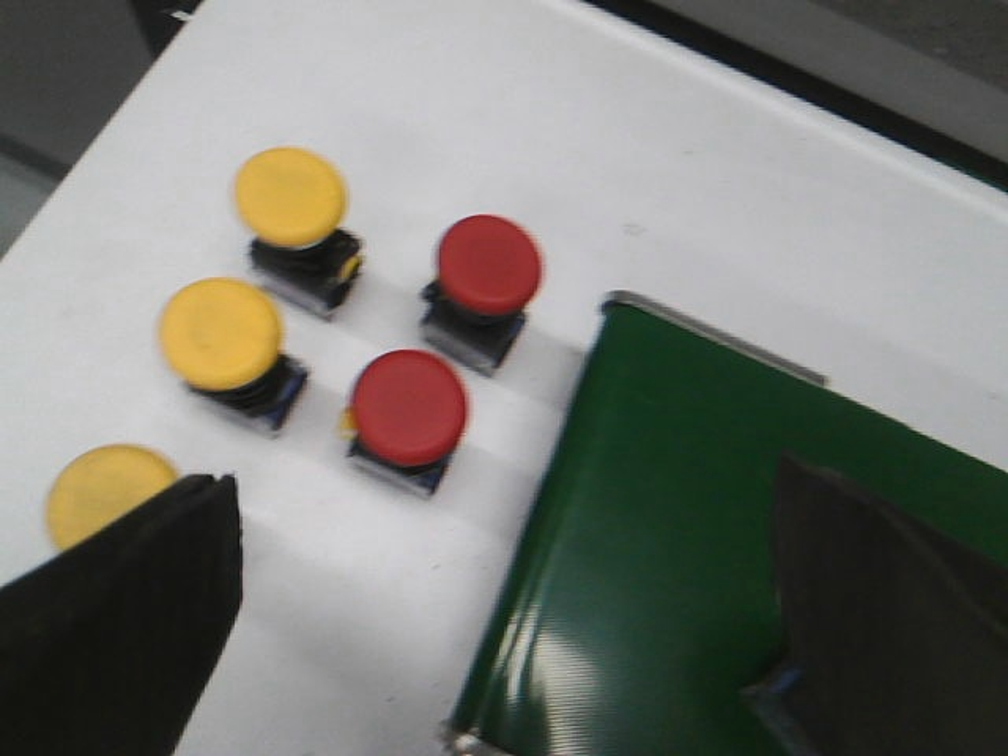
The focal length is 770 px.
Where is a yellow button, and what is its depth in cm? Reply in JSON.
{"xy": [289, 189], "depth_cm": 26.8}
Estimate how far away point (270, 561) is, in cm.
29.3
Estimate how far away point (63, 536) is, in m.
0.218
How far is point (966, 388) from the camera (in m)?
0.360
